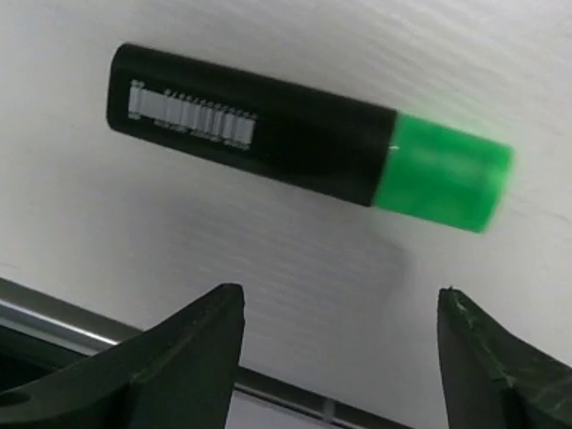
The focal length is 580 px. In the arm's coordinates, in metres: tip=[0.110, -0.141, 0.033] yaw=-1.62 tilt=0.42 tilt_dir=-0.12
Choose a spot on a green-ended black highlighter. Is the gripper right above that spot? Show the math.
Green-ended black highlighter: pixel (343, 148)
Where the gripper would land: (333, 219)
Error right in the picture ≈ 0.004 m
Error up in the picture ≈ 0.029 m
Picture right, in the arm's axes = (cos(yaw), sin(yaw)) = (cos(-1.62), sin(-1.62)) = (-0.049, -0.999)
Picture up, in the arm's axes = (-sin(yaw), cos(yaw)) = (0.999, -0.049)
Move = error right · picture right + error up · picture up = 0.004 · (-0.049, -0.999) + 0.029 · (0.999, -0.049) = (0.029, -0.005) m
Goal = tip + move = (0.110, -0.141) + (0.029, -0.005) = (0.139, -0.146) m
Distance to move = √(0.029² + (-0.005)²) = 0.029 m
Lined up (within 0.02 m)? 0.029 ≥ 0.02, so no
